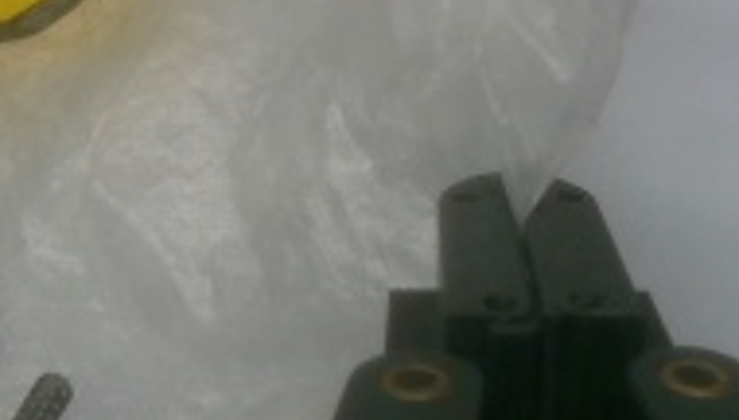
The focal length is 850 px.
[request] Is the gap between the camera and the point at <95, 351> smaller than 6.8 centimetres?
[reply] No
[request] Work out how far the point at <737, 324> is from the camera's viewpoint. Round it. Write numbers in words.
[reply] Fifteen centimetres
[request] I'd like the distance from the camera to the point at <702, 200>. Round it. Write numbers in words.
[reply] Sixteen centimetres
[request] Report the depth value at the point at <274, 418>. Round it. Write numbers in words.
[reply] Fourteen centimetres
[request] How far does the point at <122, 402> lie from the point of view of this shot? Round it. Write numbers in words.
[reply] Fourteen centimetres
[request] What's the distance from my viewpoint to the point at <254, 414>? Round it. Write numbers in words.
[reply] Fourteen centimetres
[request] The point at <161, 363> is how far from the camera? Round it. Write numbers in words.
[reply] Fourteen centimetres
